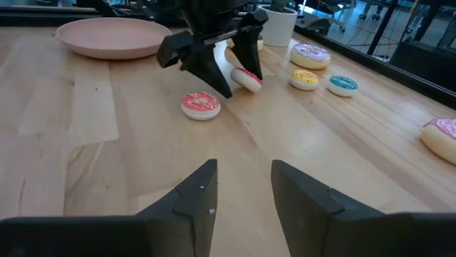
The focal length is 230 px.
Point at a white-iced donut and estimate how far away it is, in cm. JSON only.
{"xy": [244, 78], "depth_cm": 32.5}
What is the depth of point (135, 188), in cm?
19.9
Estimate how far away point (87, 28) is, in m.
0.456
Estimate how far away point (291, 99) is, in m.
0.360
